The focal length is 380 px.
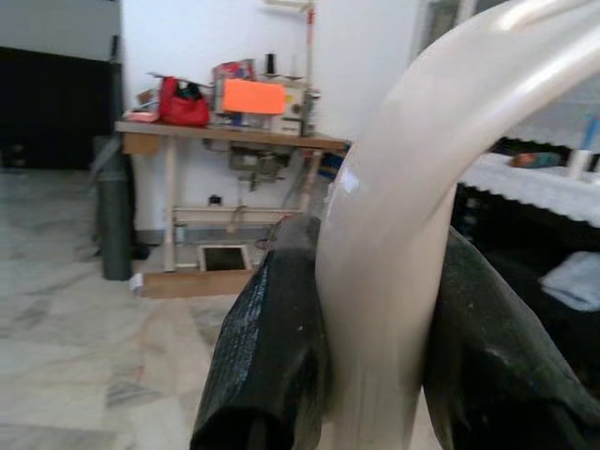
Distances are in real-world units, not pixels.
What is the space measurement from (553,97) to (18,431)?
1.304 meters

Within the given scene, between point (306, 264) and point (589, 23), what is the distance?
0.066 meters

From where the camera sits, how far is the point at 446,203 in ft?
0.199

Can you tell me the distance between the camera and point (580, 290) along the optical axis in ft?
3.531

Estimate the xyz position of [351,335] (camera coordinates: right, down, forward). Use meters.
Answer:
(0.009, 0.020, 0.064)

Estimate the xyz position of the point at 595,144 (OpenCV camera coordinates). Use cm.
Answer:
(88.7, -22.3, 112.1)

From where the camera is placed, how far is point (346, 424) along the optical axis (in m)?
0.073

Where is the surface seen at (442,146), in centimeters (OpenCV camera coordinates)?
(2.5, -1.3, 6.6)

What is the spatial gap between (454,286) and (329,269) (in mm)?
23

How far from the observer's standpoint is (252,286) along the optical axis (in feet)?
0.221

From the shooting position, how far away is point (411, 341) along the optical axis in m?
0.065

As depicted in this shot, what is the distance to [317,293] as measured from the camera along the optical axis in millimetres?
65

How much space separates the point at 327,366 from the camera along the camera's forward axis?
0.214 ft

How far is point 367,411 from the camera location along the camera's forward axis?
0.235 ft

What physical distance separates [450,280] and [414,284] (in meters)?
0.010

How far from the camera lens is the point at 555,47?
0.068 meters
